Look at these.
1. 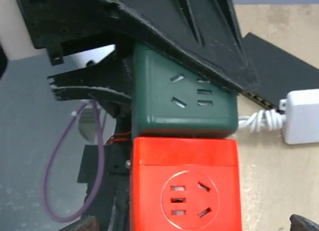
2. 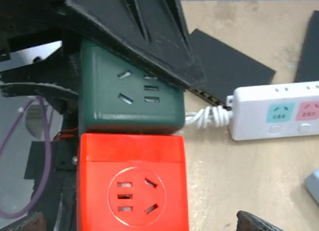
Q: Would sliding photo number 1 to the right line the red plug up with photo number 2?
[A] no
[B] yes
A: A
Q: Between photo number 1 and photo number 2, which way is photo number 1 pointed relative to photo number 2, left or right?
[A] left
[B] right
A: A
